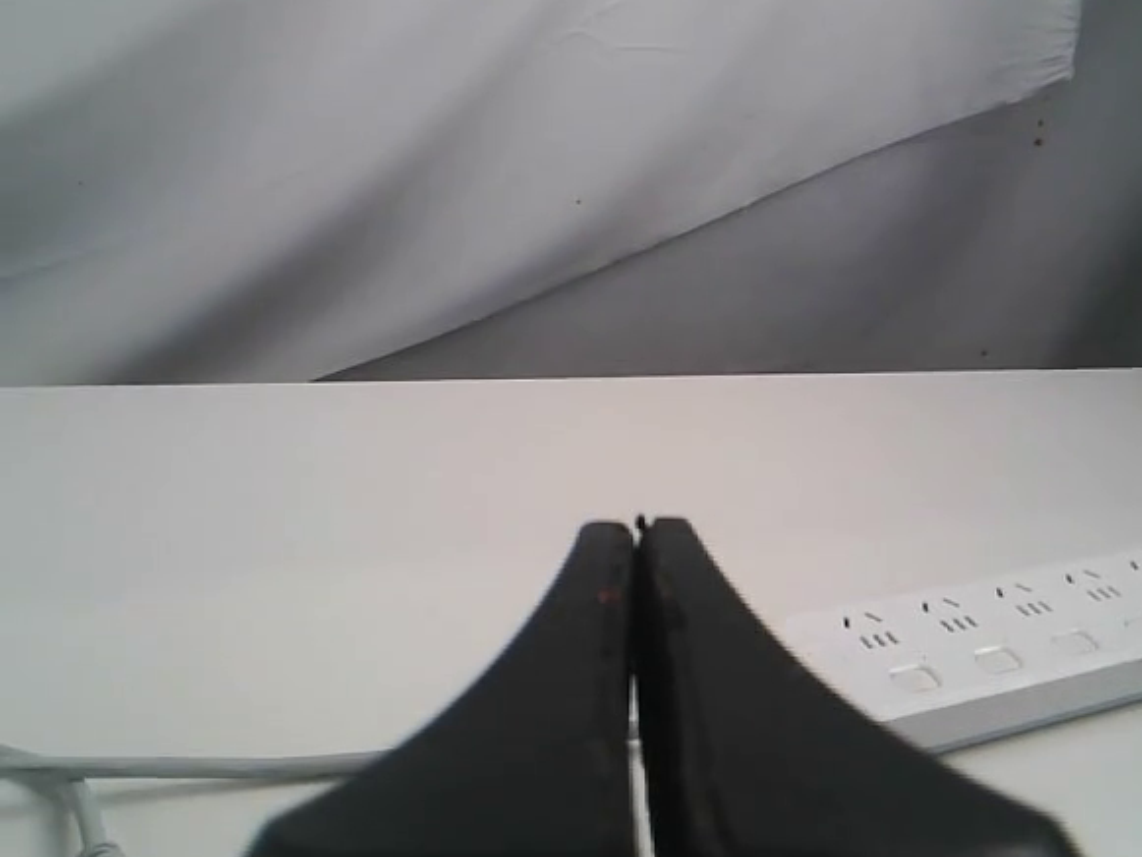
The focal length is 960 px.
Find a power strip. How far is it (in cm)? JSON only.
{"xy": [1040, 653], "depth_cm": 41.6}
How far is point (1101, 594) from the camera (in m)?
0.459
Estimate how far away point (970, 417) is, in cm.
72.2
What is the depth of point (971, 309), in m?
1.068
